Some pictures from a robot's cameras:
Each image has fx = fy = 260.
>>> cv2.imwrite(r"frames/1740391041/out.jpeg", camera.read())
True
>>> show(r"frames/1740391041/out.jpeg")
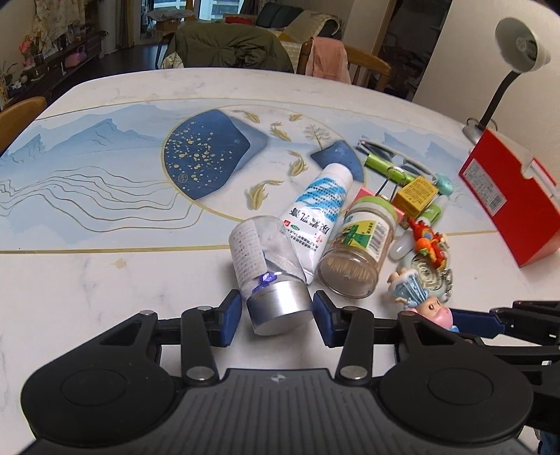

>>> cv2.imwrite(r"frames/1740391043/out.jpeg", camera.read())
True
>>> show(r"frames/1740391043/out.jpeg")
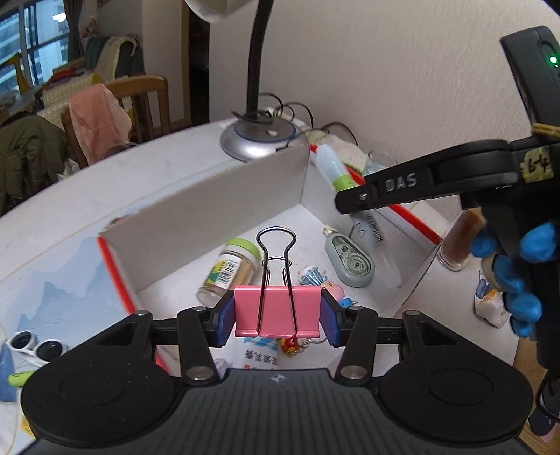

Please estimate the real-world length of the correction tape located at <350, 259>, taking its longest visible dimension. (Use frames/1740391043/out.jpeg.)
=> ~8.1cm.
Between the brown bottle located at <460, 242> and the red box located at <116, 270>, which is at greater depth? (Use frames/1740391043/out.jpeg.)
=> The brown bottle.
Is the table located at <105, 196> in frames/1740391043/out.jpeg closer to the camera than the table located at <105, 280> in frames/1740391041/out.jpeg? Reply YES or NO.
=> NO.
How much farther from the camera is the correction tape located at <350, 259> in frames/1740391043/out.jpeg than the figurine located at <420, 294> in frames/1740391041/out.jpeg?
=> 16.0cm.
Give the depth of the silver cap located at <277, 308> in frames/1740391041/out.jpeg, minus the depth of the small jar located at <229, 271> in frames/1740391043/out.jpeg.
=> -13.6cm.
